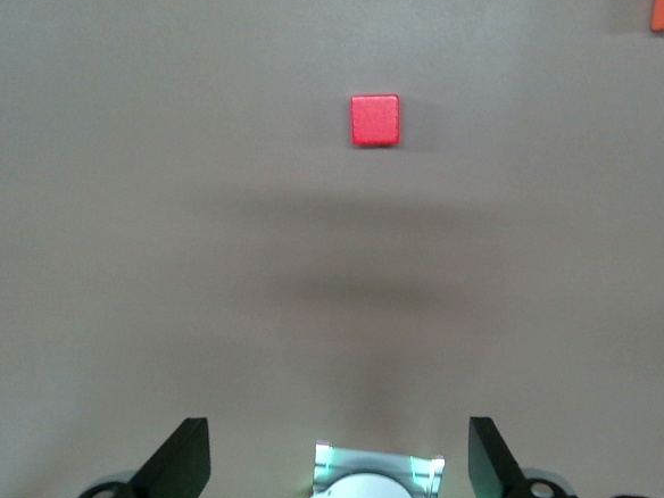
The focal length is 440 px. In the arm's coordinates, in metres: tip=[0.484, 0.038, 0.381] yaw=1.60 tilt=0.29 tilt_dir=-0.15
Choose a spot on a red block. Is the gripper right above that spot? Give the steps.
Red block: pixel (375, 118)
Where the gripper would land: (374, 192)
Offset right in the image ≈ 0.005 m
Offset up in the image ≈ 0.088 m
Image right, in the arm's axes = (cos(yaw), sin(yaw)) = (cos(1.60), sin(1.60)) = (-0.029, 1.000)
Image up, in the arm's axes = (-sin(yaw), cos(yaw)) = (-1.000, -0.029)
Move = offset right · image right + offset up · image up = 0.005 · (-0.029, 1.000) + 0.088 · (-1.000, -0.029) = (-0.088, 0.002) m
Goal = tip + move = (0.484, 0.038) + (-0.088, 0.002) = (0.396, 0.040) m
Distance to move = √((-0.088)² + 0.002²) = 0.088 m
Lined up (within 0.02 m)? 0.088 ≥ 0.02, so no
